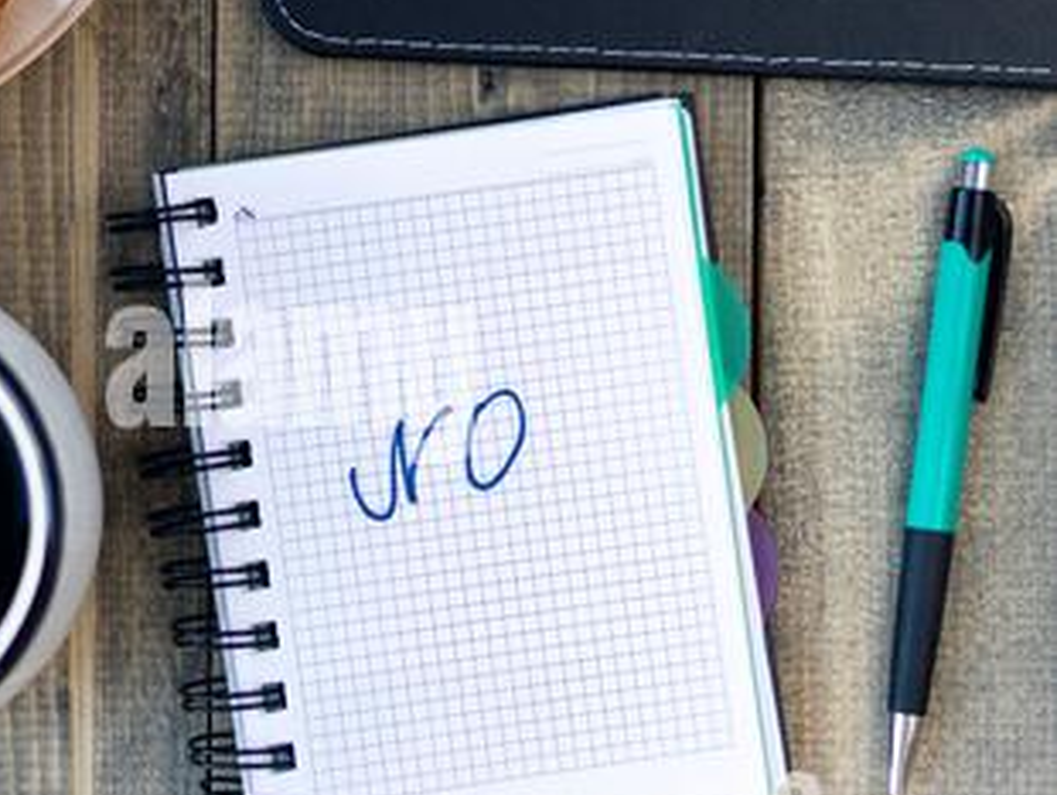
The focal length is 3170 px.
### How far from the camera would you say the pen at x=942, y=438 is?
I'd estimate 0.664 m.

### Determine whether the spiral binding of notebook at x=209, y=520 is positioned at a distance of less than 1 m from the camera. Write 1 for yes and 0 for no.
1

